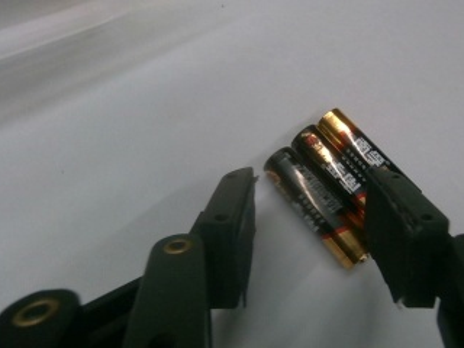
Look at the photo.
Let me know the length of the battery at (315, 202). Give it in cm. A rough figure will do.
5
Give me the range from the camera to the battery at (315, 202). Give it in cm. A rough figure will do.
12
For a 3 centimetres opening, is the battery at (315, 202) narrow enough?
Yes
